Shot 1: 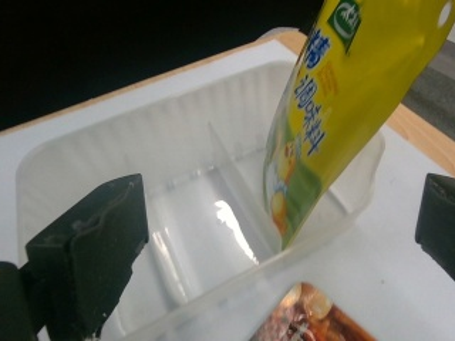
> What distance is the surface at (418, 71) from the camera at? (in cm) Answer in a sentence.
The surface at (418, 71) is at a depth of 10.4 centimetres.
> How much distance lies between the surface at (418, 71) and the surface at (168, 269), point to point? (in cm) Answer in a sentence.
The vector from the surface at (418, 71) to the surface at (168, 269) has a length of 23.0 centimetres.
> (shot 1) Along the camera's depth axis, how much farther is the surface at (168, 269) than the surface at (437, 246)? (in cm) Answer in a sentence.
The surface at (168, 269) is farther from the camera than the surface at (437, 246) by 18.5 centimetres.
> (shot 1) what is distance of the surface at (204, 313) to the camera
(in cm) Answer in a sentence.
The depth at the surface at (204, 313) is 23.5 centimetres.
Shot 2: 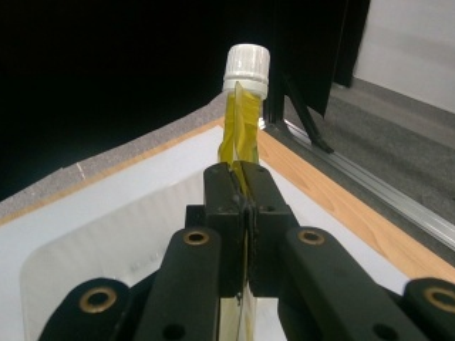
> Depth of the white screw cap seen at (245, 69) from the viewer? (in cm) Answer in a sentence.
The white screw cap seen at (245, 69) sits 13.9 centimetres from the camera.
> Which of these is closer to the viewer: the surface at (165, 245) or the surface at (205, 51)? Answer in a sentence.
In the comparison between the surface at (165, 245) and the surface at (205, 51), the closer to the camera is the surface at (165, 245).
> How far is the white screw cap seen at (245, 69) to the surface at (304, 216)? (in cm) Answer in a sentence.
The estimated distance from the surface at (304, 216) to the white screw cap seen at (245, 69) is 30.0 centimetres.
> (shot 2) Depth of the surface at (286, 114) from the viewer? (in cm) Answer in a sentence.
Along the camera's viewing axis, the surface at (286, 114) is 166.5 centimetres out.
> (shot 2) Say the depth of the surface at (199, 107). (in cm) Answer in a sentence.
From the lens, the surface at (199, 107) is about 156.7 centimetres away.
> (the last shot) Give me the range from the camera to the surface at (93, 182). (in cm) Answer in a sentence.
From the lens, the surface at (93, 182) is about 48.9 centimetres away.
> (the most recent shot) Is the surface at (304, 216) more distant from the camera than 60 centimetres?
no
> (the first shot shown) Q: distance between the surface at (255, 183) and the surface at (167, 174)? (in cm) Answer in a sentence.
Taking depth into account, the surface at (255, 183) and the surface at (167, 174) are 8.6 centimetres apart.
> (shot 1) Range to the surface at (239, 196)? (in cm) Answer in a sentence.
Measured from the camera, the surface at (239, 196) is 29.1 centimetres away.
